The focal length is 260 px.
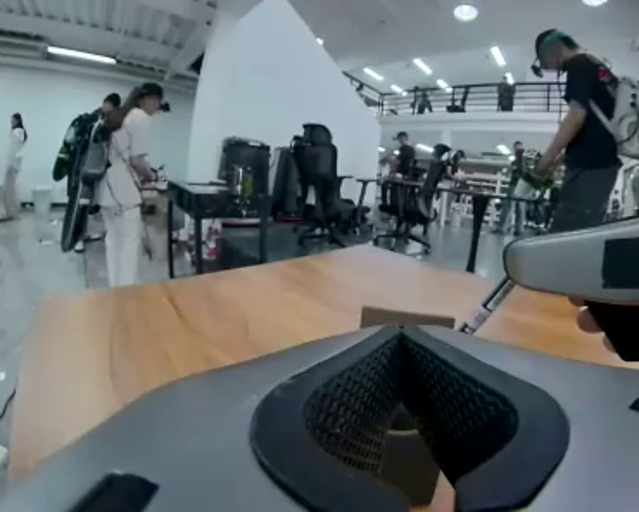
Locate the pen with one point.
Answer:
(489, 305)

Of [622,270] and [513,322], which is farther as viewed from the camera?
[513,322]

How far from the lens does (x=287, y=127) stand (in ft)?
11.77

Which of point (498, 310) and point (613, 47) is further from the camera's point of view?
point (613, 47)

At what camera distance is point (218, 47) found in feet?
7.85

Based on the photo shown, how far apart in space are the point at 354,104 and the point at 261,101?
7.975 ft

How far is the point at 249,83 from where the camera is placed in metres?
2.91

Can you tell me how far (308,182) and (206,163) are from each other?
1386mm

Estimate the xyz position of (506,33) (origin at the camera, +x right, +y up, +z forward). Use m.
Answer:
(4.065, 5.046, 3.521)

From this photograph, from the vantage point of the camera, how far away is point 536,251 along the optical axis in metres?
0.10

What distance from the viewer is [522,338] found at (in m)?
0.40

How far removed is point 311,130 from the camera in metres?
1.91

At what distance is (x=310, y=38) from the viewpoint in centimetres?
348.1

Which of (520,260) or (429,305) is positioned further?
(429,305)

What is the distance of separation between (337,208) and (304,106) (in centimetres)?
255.2

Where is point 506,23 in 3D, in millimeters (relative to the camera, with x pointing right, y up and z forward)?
(4008, 5242, 3365)

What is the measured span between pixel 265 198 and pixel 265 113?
7.062 ft

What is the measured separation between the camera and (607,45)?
2183 millimetres
